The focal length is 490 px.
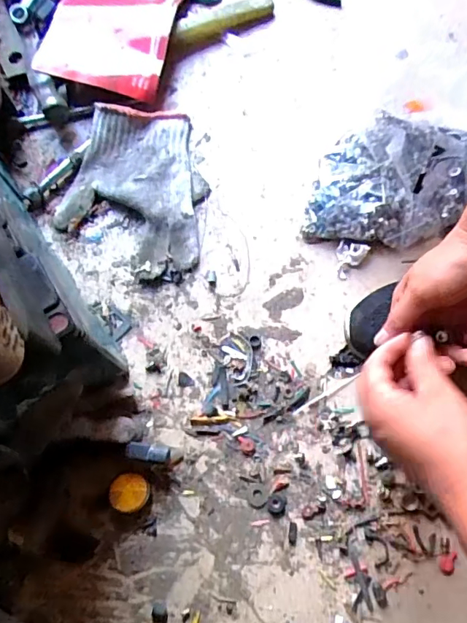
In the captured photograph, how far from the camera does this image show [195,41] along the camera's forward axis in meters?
0.605

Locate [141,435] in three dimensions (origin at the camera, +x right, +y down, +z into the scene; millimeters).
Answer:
(-90, 121, 481)

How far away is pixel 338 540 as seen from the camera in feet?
1.493

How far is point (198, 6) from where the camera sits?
2.032 ft

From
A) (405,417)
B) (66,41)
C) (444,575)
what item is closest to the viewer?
(405,417)

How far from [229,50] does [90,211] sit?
0.880 feet

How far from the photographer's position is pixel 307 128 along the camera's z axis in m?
0.588

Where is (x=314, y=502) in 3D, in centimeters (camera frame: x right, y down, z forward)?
(7.6, 18.0, 46.3)

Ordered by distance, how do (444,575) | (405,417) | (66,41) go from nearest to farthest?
(405,417)
(444,575)
(66,41)

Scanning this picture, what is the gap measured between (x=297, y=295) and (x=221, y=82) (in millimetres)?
285

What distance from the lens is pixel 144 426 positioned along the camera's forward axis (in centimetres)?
48.4

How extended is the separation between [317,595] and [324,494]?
87mm

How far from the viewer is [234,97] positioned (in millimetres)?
596

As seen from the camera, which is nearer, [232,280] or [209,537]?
[209,537]

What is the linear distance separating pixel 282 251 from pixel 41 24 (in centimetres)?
41.7

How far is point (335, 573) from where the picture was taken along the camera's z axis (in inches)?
17.61

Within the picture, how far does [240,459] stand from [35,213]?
0.349 meters

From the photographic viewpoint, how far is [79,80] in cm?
56.7

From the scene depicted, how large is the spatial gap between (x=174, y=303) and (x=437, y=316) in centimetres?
25.9

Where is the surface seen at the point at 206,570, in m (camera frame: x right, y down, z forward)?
(-0.025, 0.237, 0.450)

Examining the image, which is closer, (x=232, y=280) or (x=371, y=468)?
(x=371, y=468)

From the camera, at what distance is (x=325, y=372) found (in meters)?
0.500

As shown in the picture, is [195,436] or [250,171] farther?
[250,171]
